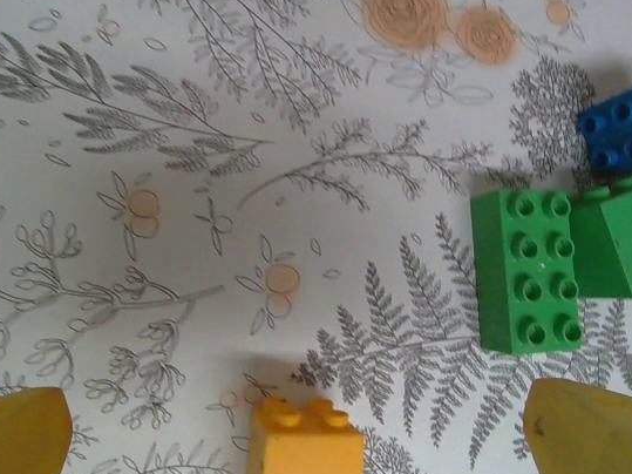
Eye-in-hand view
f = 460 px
If the arm picks up objects in order from the right of the image to the left, which does it grab first, the orange brick at 305,458 or the blue lego at 618,127?
=> the blue lego
With scissors working down from the picture's top, which of the orange brick at 305,458 or the blue lego at 618,127 do they reach first?
=> the blue lego
Split the photo with one vertical cut so the orange brick at 305,458 and the blue lego at 618,127 land in different parts: is the orange brick at 305,458 in the right or left part?
=> left
Would shoving the green brick at 527,290 rightward bring it closer to the middle of the picture?
=> no
Which way should the camera pan to bring the green brick at 527,290 to the middle of the frame: left or right?
=> right
